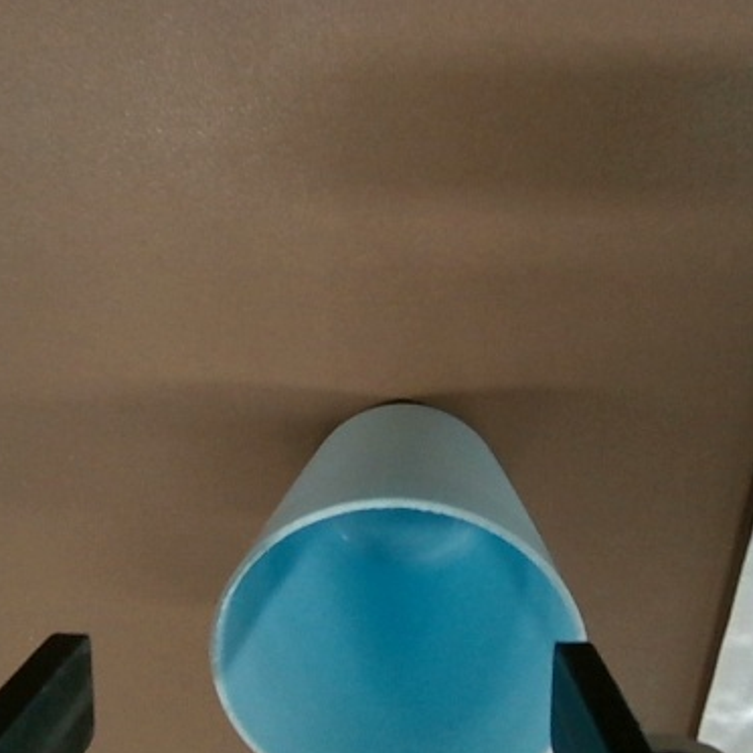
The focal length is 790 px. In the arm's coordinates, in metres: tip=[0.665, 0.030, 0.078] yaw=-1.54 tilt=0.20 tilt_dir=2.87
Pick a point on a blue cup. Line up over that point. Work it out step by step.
Blue cup: pixel (395, 614)
Spot straight below the gripper: (353, 516)
Offset right in the picture ~ 0.013 m
Offset up in the picture ~ -0.019 m
Picture right, in the arm's axes = (cos(yaw), sin(yaw)) = (cos(-1.54), sin(-1.54)) = (0.031, -1.000)
Picture up, in the arm's axes = (-sin(yaw), cos(yaw)) = (1.000, 0.031)
Move = offset right * picture right + offset up * picture up = 0.013 * (0.031, -1.000) + (-0.019) * (1.000, 0.031) = (-0.019, -0.014) m
New position = tip + move = (0.665, 0.030) + (-0.019, -0.014) = (0.646, 0.016) m
Distance to move = sqrt((-0.019)**2 + (-0.014)**2) = 0.024 m
Lined up before the move (within 0.02 m)? 0.024 >= 0.02, so no
